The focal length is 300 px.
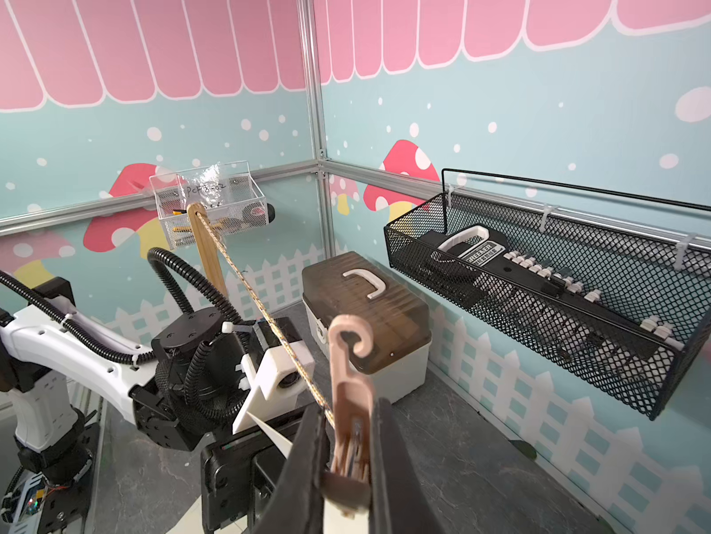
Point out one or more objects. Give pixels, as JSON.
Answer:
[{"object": "pink clothespin", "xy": [349, 393]}]

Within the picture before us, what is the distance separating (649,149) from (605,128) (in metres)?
0.052

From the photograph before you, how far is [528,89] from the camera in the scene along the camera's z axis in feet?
1.470

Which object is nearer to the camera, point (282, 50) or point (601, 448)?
point (601, 448)

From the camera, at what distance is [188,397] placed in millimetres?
266

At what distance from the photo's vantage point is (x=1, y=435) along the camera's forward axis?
0.645 metres

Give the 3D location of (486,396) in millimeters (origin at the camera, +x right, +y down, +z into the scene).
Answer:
(289, 267, 685)

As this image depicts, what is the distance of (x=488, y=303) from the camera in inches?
15.92

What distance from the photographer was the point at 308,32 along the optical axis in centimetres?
81.2

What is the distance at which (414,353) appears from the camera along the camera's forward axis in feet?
2.093

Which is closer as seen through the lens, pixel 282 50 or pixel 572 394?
pixel 572 394

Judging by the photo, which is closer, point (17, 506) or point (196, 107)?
point (17, 506)

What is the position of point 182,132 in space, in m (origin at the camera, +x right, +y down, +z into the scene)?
(-0.448, -0.323, 0.742)

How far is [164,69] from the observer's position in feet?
2.229

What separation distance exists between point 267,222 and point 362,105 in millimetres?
380

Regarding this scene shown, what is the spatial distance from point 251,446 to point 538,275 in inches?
15.21

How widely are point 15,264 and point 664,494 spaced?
4.167 feet

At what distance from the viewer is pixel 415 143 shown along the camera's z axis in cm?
65.2
